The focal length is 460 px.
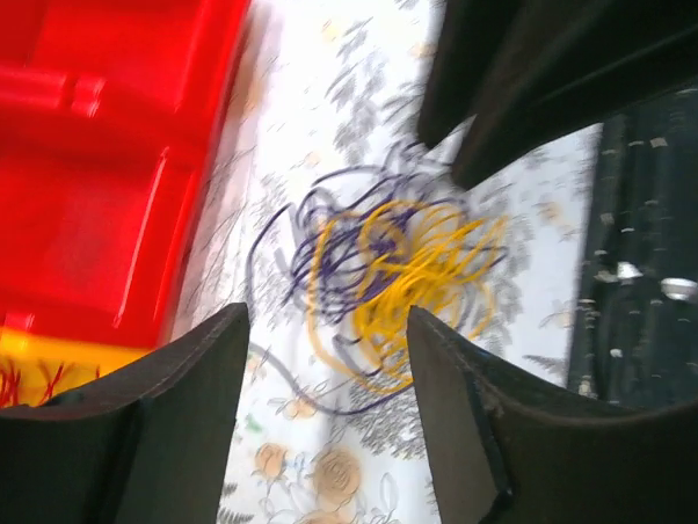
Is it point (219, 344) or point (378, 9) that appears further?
point (378, 9)

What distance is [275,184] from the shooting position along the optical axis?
0.289 metres

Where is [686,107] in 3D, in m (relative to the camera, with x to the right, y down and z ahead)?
(0.203, -0.093, 0.278)

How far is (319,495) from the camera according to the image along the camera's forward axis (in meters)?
0.258

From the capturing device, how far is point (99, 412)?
0.196 feet

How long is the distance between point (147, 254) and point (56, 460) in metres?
0.213

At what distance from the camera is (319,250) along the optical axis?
28.0 cm

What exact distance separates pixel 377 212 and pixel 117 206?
0.172 m

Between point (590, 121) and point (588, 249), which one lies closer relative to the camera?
point (590, 121)

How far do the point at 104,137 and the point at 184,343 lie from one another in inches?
7.64

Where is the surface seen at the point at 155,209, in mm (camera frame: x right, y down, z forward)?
(-107, -29, 248)

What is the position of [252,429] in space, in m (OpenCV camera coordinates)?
(-0.057, 0.099, 0.267)

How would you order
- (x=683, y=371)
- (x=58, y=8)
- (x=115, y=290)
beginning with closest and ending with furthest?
(x=683, y=371) < (x=115, y=290) < (x=58, y=8)

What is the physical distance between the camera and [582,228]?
270 millimetres

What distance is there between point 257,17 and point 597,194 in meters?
0.250

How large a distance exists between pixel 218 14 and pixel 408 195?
6.23 inches

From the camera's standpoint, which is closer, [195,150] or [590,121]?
[590,121]

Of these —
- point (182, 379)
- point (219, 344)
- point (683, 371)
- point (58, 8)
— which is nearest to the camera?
point (182, 379)

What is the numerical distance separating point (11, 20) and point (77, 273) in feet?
0.592

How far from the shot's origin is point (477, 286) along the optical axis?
26.9 centimetres

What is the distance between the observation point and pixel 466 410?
86 millimetres

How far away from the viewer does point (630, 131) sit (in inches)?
11.00

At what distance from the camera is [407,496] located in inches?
10.00
